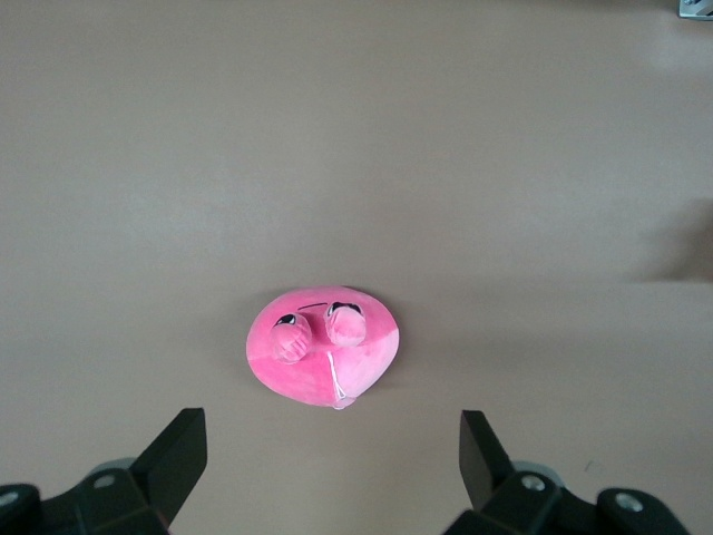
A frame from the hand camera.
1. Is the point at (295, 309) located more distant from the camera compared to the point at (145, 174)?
no
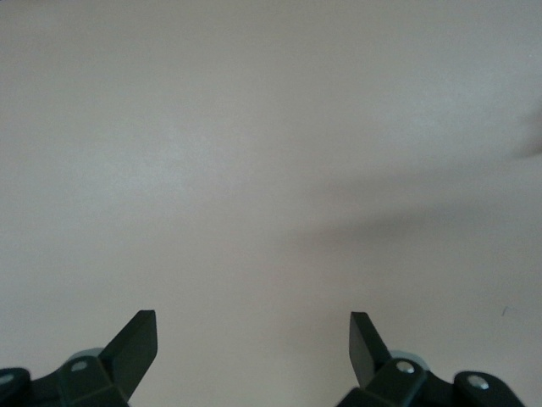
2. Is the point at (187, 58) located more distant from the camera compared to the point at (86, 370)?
yes
